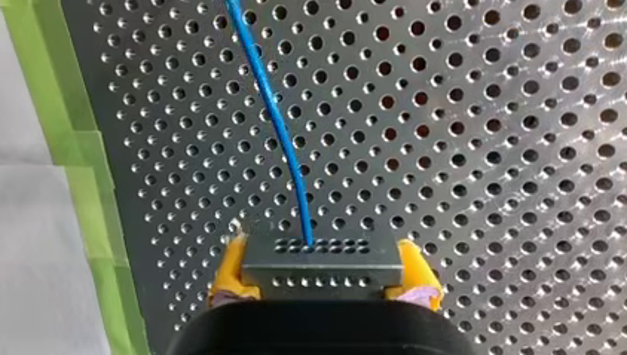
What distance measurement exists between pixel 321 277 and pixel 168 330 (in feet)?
1.046

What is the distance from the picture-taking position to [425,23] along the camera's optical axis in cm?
25.9

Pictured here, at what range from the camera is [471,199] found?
28.4 cm

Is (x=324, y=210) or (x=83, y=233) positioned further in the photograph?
(x=83, y=233)

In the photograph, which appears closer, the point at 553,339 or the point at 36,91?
the point at 553,339

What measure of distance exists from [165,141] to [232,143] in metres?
0.052

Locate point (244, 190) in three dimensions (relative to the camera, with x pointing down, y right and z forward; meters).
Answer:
(0.010, -0.050, 0.322)

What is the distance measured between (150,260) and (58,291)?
4.52 inches

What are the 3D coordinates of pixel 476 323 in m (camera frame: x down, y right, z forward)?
(0.102, 0.114, 0.310)

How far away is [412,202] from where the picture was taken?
11.57 inches

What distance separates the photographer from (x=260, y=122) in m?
0.302

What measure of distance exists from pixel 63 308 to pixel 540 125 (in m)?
0.421

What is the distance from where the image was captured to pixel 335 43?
27.5 cm

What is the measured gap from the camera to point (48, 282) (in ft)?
1.336

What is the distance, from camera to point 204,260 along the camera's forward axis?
35.1 cm

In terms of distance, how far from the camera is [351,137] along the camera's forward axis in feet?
0.952

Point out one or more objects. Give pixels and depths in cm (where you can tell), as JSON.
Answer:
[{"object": "grey connector", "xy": [321, 260], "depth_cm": 11.0}, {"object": "blue cable", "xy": [277, 125]}]

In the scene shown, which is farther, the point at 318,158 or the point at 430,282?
the point at 318,158
